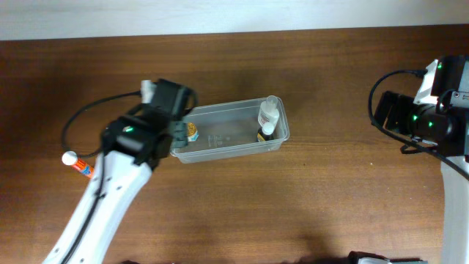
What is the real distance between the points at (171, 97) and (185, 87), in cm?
3.5
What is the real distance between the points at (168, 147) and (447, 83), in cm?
41.4
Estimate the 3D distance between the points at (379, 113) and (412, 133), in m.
0.064
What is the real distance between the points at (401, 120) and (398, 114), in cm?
1.2
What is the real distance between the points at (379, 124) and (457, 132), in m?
0.205
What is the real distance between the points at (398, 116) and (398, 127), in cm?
2.1
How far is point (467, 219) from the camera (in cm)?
38.9
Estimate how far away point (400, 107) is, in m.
0.582
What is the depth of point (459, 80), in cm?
45.1
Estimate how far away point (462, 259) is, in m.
0.385
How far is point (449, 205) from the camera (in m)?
0.423
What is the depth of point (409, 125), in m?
0.565
